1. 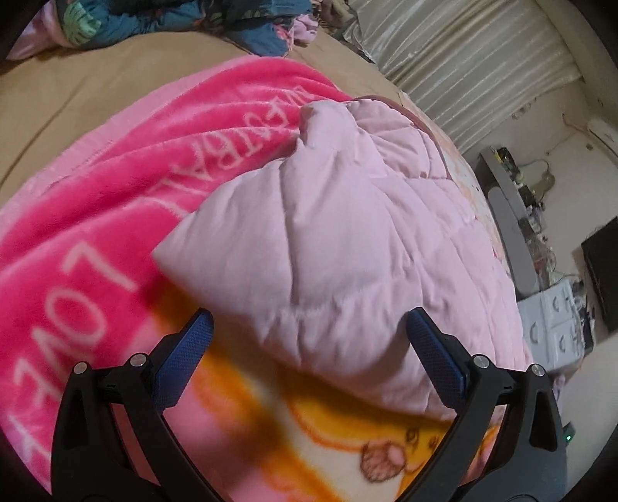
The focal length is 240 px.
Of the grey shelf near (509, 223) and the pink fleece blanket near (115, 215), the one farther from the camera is the grey shelf.
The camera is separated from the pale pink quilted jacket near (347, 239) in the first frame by 0.10 meters.
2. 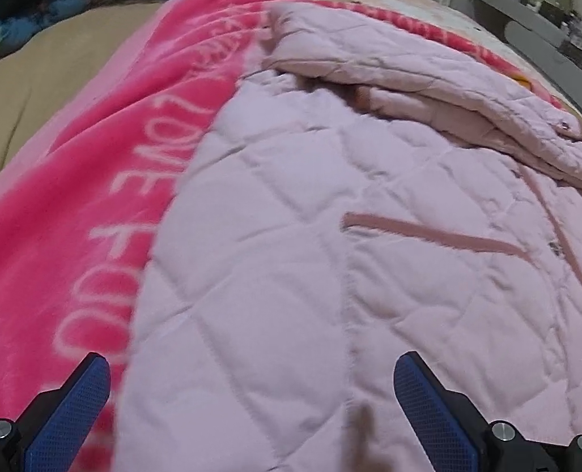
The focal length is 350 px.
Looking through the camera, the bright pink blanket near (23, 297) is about 0.15 meters away.
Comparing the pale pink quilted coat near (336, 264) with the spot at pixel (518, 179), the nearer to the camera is the pale pink quilted coat near (336, 264).
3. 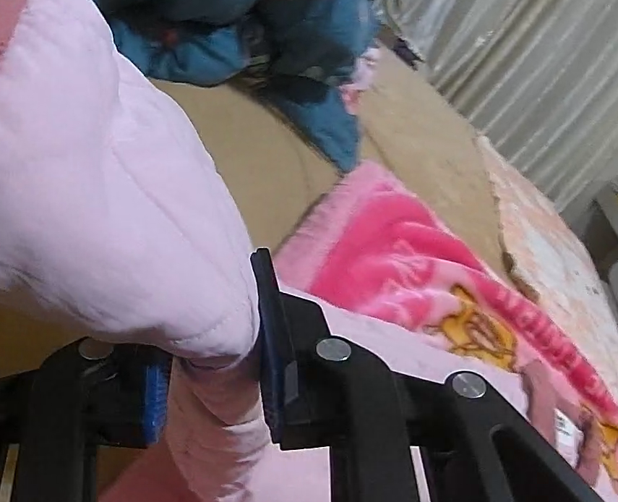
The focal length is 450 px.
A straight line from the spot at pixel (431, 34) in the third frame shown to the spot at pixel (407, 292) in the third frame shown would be 2.37 meters long.
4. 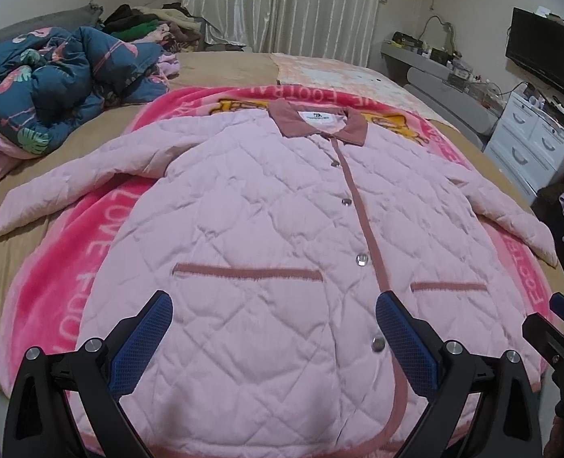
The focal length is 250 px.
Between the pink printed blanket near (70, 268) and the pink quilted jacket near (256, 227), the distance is 0.25 meters.
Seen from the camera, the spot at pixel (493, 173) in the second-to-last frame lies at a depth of 1.30 meters.
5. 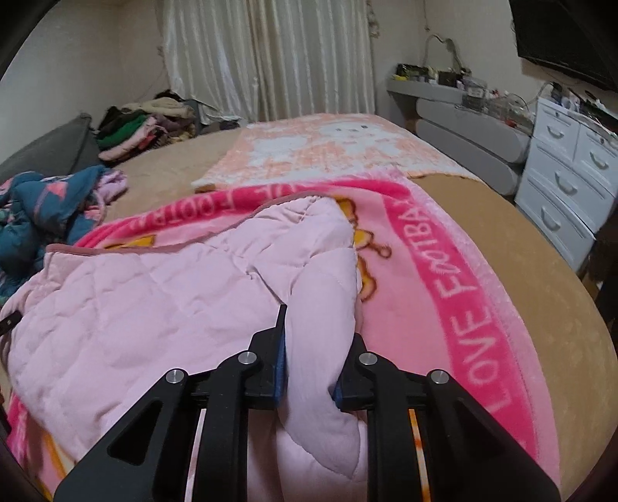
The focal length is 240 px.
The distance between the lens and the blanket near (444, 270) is 0.27 meters.
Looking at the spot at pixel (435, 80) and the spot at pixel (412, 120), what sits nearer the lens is the spot at pixel (435, 80).
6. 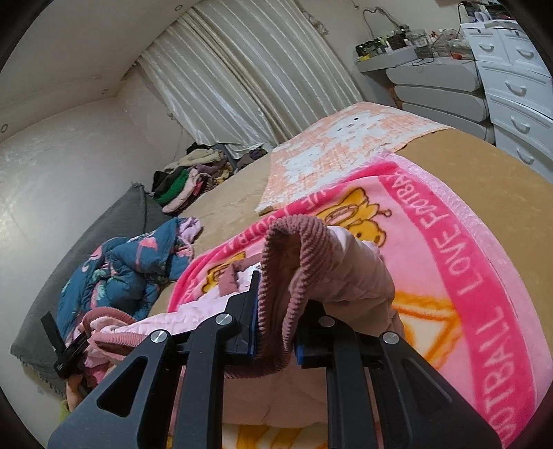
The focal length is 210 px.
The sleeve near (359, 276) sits 0.09 meters from the camera.
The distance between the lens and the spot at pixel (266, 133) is 2.44 meters.
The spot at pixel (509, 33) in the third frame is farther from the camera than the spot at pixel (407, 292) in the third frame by 1.68 meters.
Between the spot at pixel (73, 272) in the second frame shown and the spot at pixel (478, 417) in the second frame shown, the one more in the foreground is the spot at pixel (478, 417) in the second frame shown.
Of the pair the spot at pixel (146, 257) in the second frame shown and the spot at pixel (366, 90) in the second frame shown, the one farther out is the spot at pixel (366, 90) in the second frame shown.
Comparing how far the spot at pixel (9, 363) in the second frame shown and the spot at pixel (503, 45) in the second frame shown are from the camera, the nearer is the spot at pixel (9, 363) in the second frame shown.
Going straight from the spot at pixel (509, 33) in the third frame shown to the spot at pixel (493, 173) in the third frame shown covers 1.46 meters.
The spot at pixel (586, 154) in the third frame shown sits 2.47 meters from the camera.
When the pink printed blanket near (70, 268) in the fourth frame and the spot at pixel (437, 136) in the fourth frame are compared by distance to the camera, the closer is the pink printed blanket near (70, 268) in the fourth frame.
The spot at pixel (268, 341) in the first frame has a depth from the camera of 0.10 meters.
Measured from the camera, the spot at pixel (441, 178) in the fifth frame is 0.49 meters away.
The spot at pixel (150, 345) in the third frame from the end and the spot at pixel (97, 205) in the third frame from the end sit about 0.31 meters from each other.
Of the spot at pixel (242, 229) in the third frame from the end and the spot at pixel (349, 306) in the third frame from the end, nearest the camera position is the spot at pixel (349, 306) in the third frame from the end.
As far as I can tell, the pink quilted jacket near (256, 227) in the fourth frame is 0.28 meters from the camera.
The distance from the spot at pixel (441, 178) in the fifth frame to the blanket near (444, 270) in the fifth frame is 0.33 meters.
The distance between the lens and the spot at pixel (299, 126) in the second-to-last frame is 1.06 meters.
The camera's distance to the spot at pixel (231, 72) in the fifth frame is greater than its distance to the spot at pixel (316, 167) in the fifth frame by 1.21 meters.
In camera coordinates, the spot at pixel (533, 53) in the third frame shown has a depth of 2.23 meters.
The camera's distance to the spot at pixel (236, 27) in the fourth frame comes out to 1.97 meters.
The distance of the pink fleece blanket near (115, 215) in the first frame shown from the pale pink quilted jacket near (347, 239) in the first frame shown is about 0.15 meters.
